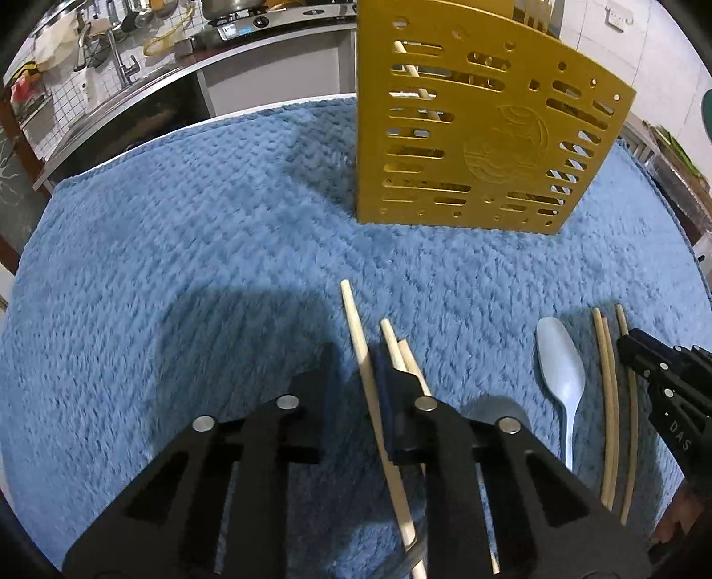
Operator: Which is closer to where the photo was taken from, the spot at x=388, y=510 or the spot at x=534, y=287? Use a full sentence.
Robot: Of the spot at x=534, y=287 and the spot at x=388, y=510, the one nearer the lens is the spot at x=388, y=510.
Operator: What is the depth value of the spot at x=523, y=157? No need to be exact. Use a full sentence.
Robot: By my estimate, the spot at x=523, y=157 is 114 mm from the camera.
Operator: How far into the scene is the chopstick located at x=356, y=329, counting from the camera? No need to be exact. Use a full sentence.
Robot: The distance from the camera to the chopstick located at x=356, y=329 is 128 mm.
